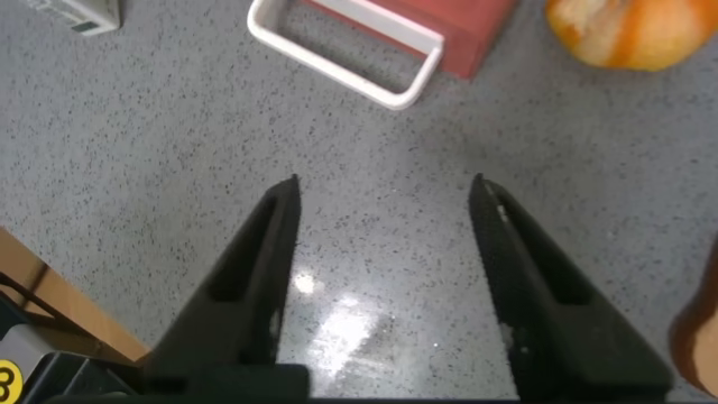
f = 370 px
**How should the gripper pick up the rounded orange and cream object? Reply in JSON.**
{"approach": "from above, centred on the object", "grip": "fingers on opposite sides, gentle force", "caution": "rounded shape may roll or slip"}

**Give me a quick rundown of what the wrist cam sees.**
The view looks down at a shiny grey speckled surface, with two dark gripper fingers open and nothing between them. Along the top edge are a reddish item with a white rectangular loop and a rounded orange and cream object, plus part of a white item in the left corner. A brown-edged object is cut off at the right.

**I'd like the distance from the camera to pixel (653,196).**
0.266 metres

**Is the point at (342,51) less than 0.2 metres out from the lens? (yes/no)**
no

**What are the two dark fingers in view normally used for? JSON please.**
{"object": "gripper fingers", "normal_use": "closing on objects to grasp and hold them"}

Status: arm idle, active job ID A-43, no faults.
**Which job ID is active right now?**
The active job ID is A-43.

**Please report the distance between the lens and pixel (366,82).**
0.263 metres

